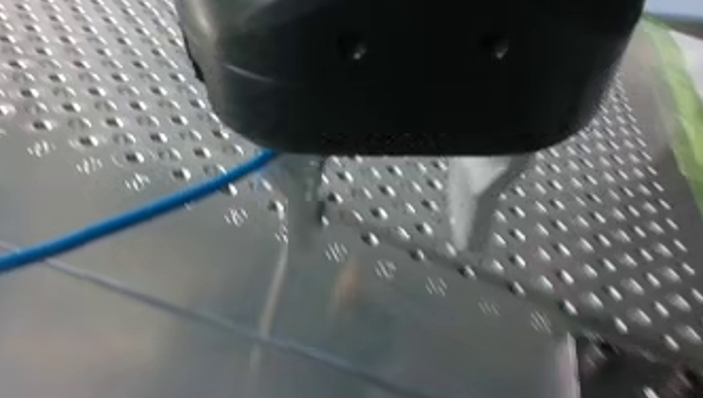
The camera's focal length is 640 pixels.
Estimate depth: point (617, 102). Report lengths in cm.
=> Maybe 47.0 centimeters.
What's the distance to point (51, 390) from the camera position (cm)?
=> The depth is 16.2 centimeters.
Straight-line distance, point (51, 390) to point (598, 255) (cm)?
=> Approximately 22.3 centimeters.
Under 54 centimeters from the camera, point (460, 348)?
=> Yes
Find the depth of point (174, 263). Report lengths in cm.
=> Depth: 21.2 centimeters.
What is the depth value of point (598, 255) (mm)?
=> That's 286 millimeters.
